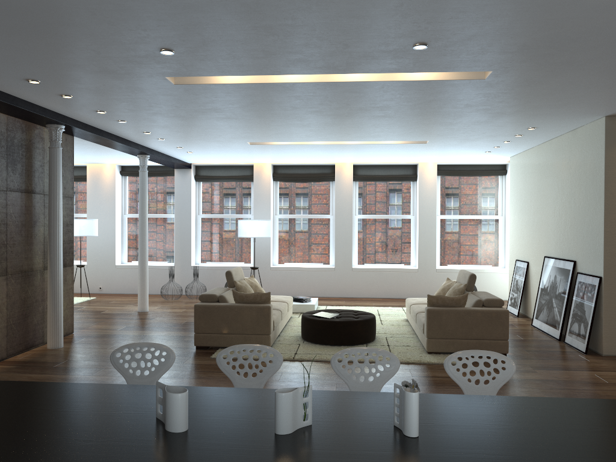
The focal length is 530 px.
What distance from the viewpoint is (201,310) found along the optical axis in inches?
270

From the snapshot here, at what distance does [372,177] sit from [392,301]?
280cm

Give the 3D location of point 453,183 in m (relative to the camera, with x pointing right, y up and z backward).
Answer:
(3.30, 1.08, -12.07)

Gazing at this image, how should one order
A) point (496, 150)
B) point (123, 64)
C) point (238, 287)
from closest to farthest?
point (123, 64), point (238, 287), point (496, 150)

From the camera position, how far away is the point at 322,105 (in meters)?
6.15

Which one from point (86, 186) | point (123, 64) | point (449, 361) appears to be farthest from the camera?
point (86, 186)

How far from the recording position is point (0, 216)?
20.4 feet

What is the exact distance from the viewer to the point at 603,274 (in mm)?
6670

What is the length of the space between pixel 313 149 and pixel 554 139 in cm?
400

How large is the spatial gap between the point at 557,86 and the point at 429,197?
21.4 feet

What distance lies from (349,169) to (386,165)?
2.90 feet

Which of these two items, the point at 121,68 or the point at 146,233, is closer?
the point at 121,68

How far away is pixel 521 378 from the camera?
568 cm

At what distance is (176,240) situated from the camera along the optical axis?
12.2 metres

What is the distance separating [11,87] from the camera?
17.8ft

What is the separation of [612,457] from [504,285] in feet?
33.2

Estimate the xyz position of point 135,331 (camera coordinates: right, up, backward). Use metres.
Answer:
(-2.61, -1.51, -8.06)

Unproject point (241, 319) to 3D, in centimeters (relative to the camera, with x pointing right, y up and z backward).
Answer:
(-85, -113, -682)

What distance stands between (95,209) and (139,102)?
707 cm

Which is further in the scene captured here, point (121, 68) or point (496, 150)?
point (496, 150)

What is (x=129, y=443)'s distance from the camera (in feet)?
7.04

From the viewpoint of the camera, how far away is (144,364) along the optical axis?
20.2 feet

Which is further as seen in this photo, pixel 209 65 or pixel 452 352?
pixel 452 352
